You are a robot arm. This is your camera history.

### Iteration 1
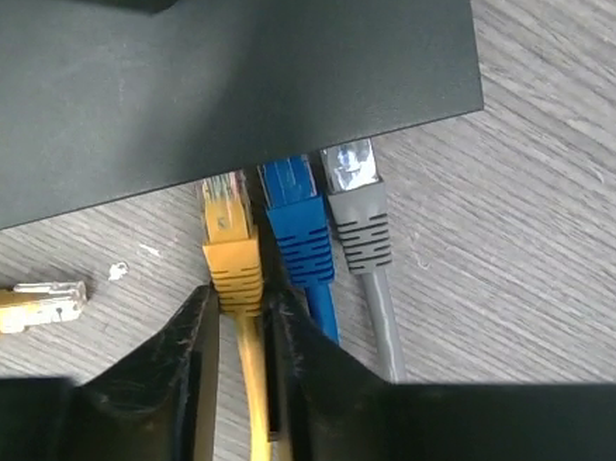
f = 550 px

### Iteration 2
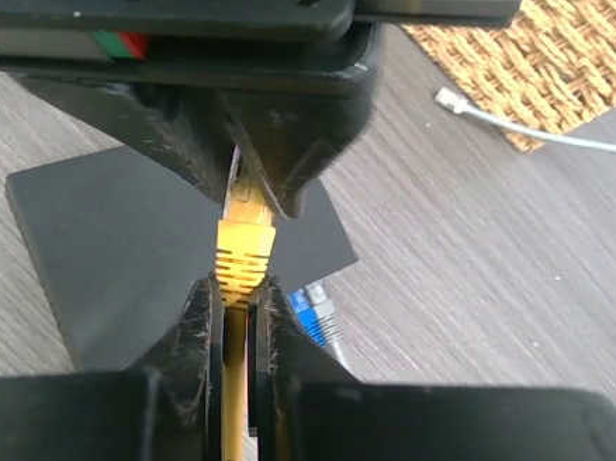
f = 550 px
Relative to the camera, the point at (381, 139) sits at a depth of 38.7 cm.
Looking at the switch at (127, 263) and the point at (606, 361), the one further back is the point at (606, 361).
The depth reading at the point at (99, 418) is 3.9 cm.
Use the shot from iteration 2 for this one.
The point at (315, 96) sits 7.4 cm from the camera.
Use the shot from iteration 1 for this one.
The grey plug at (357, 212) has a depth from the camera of 12.9 cm.
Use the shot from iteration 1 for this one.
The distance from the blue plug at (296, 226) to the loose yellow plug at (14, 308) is 7.7 cm.
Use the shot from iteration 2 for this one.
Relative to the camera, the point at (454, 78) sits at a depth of 44.2 cm.
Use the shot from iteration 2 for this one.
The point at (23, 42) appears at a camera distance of 7.1 cm.
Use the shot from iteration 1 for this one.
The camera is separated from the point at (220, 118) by 11.2 cm.
